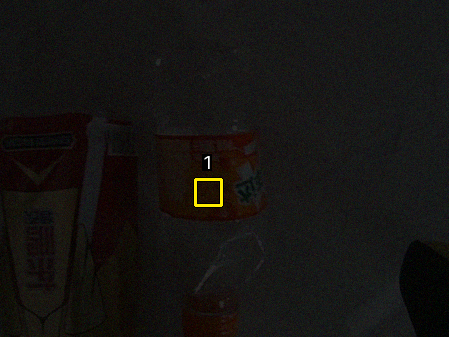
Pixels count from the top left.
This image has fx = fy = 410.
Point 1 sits 0.196 metres from the camera.
